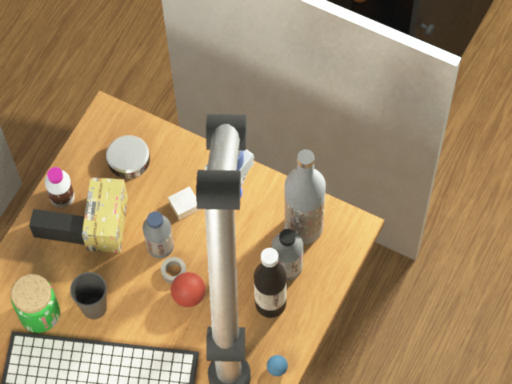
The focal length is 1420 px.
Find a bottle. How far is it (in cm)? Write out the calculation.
Position in the image: (305, 199)
Edge pixels: (285, 197), (324, 197)
Size in pixels = 324 - 285 = 39 px
Real size ≈ 7.2 cm
Depth = focal length · real size / size in pixels = 1420 · 7.2 / 39 = 262.2 cm
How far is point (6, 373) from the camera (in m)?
2.656
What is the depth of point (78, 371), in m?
2.655
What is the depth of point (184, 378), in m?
2.642
